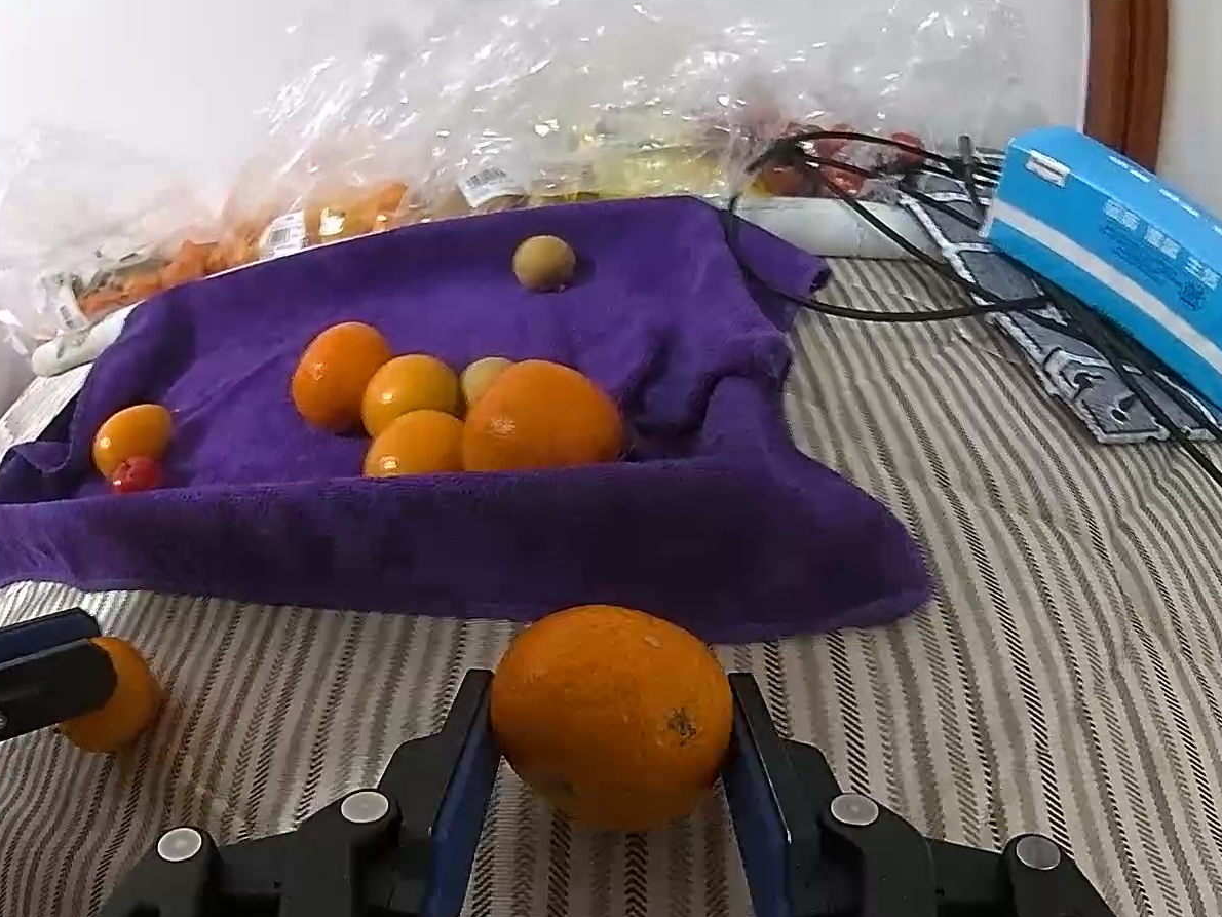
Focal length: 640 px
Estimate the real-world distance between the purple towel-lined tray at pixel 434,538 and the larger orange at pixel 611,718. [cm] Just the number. 7.6
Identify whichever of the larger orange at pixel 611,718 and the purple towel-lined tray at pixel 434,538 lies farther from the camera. purple towel-lined tray
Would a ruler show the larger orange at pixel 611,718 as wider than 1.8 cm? Yes.
